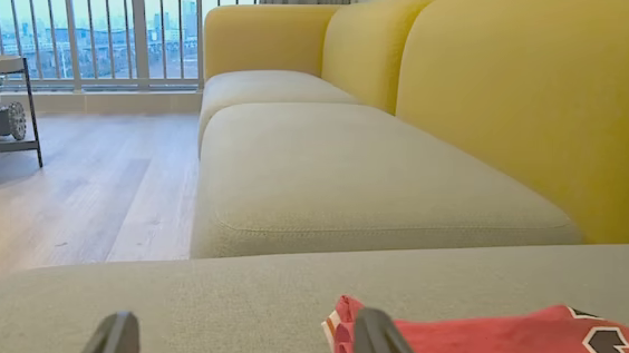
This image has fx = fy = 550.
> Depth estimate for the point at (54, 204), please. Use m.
1.82
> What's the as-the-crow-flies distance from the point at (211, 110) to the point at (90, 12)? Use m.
2.48
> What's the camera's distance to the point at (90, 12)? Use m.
3.87
